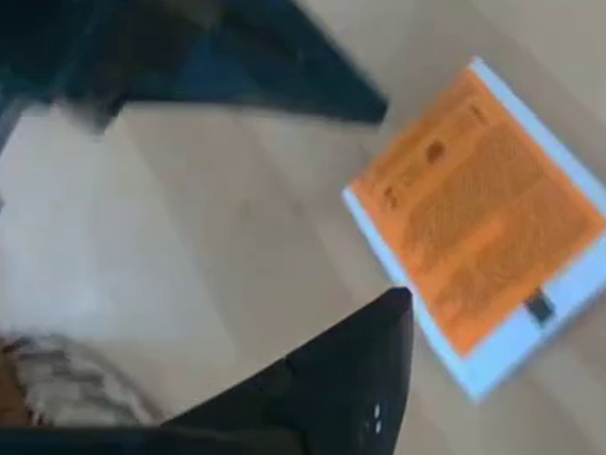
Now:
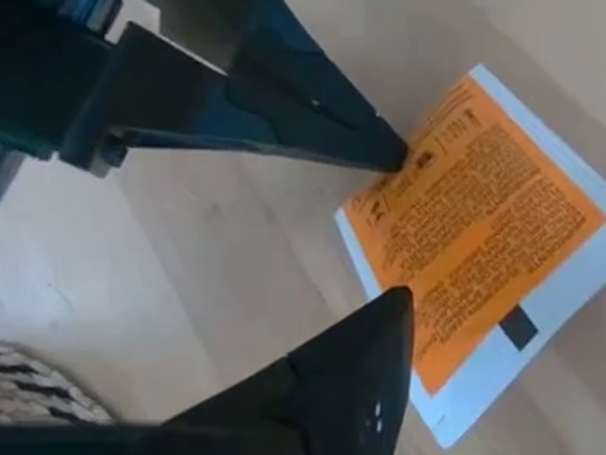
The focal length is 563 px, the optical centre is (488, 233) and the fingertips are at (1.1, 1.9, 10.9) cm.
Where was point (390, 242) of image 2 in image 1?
[407, 231]
